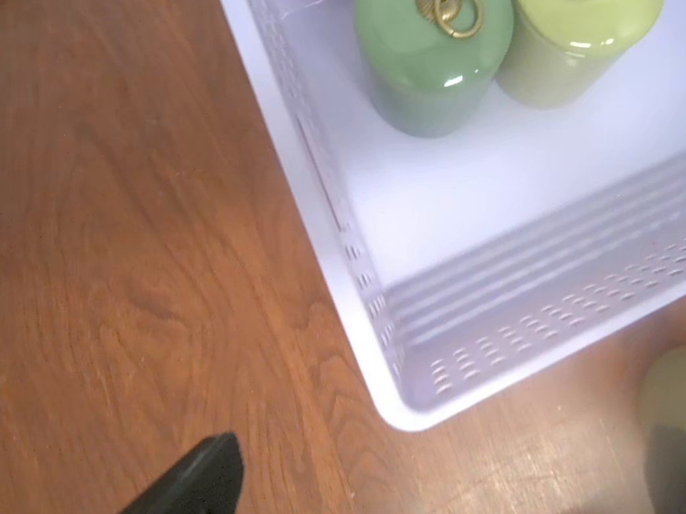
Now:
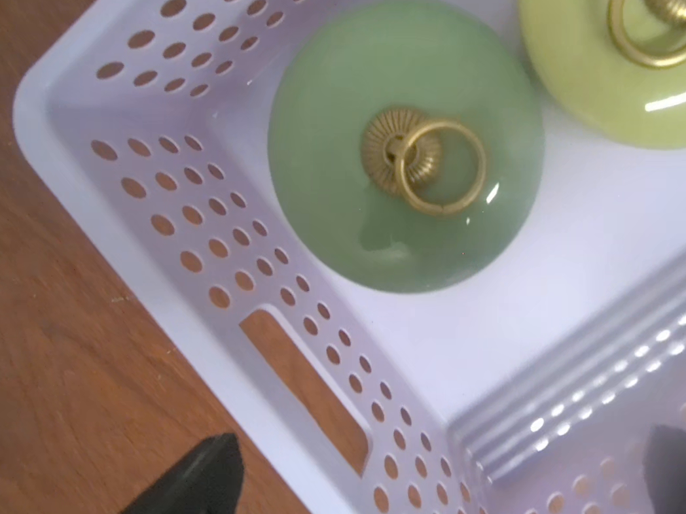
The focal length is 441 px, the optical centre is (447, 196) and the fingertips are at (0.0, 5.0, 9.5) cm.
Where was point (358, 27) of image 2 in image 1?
out of view
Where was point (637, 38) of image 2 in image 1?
out of view
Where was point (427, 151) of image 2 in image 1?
[452, 1]
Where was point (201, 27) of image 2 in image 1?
out of view
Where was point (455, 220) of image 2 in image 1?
[456, 46]
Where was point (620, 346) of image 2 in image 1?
[518, 261]
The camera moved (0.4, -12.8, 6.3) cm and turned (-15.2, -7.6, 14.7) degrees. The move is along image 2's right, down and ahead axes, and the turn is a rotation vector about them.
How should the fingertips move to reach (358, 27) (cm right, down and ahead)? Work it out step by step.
In image 1: out of view, so can't triangulate
Depth ≈ 12.1 cm
Right of the camera ≈ -2.4 cm
Down from the camera ≈ -4.4 cm
Offset = (right, down, depth) - fingertips = (-2.4, -4.4, 12.1) - (0.0, 5.0, 9.5) = (-2.4, -9.4, 2.6) cm
Between the fingers? no
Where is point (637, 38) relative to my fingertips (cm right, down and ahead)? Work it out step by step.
In image 1: out of view, so can't triangulate
Depth ≈ 11.0 cm
Right of the camera ≈ 4.8 cm
Down from the camera ≈ -3.7 cm
Offset = (right, down, depth) - fingertips = (4.8, -3.7, 11.0) - (0.0, 5.0, 9.5) = (4.8, -8.7, 1.5) cm
Between the fingers? no
